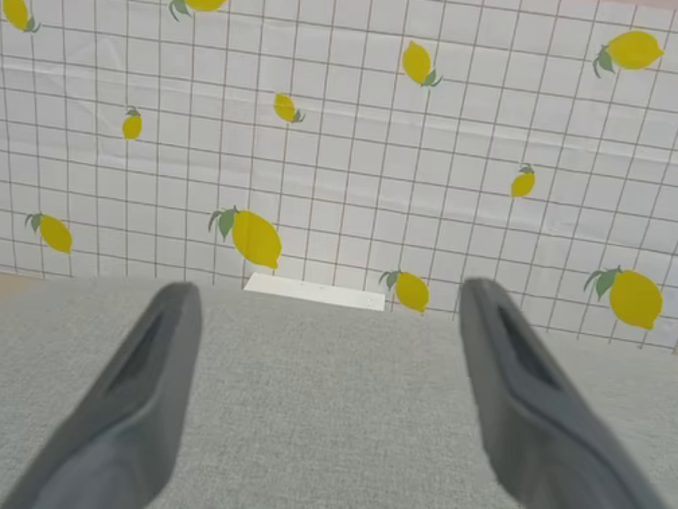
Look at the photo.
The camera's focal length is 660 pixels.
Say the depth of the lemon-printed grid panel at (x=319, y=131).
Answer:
984mm
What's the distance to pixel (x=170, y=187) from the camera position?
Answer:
1038mm
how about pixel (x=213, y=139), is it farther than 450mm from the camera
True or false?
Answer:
True
